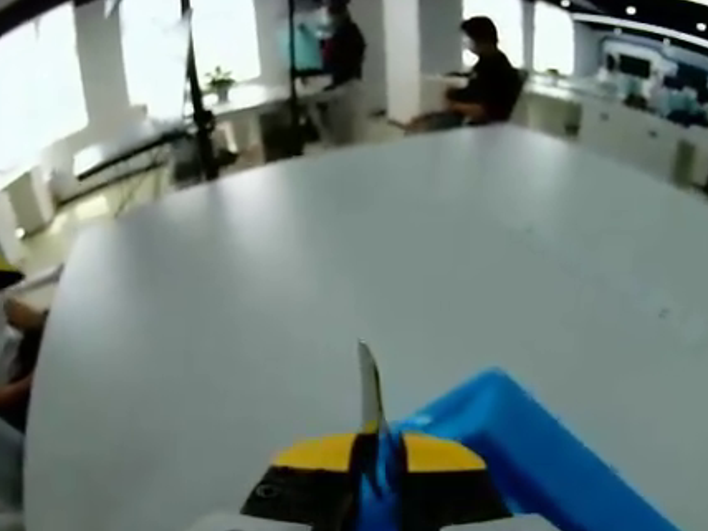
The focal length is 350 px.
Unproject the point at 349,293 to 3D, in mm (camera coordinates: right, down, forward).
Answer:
(-4, 27, 329)

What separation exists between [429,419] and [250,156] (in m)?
2.689

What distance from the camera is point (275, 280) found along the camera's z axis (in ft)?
1.166

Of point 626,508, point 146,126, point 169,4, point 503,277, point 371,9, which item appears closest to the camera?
point 626,508

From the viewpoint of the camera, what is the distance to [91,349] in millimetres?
274

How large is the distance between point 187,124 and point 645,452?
787mm

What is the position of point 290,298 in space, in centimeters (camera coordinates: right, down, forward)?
(-6.0, 3.1, 32.8)

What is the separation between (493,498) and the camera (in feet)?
0.198

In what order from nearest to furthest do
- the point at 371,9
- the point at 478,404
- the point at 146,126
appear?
the point at 478,404 → the point at 146,126 → the point at 371,9

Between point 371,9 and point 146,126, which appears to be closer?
point 146,126

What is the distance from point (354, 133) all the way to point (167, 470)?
239.0cm

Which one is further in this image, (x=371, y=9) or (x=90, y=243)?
(x=371, y=9)

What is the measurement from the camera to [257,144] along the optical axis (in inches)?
100.44

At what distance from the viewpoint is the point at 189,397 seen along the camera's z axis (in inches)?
9.22

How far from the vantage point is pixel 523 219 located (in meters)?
0.433

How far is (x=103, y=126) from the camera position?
3.037 metres

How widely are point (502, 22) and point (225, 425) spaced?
5.485m

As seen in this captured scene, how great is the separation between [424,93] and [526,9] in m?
2.746

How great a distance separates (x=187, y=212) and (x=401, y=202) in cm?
34.0

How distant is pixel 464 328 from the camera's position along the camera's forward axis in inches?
11.00

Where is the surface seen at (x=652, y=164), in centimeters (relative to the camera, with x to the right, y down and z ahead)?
(183.7, -62.6, 152.2)

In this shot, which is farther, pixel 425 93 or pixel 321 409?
pixel 425 93

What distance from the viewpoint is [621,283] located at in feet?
0.992
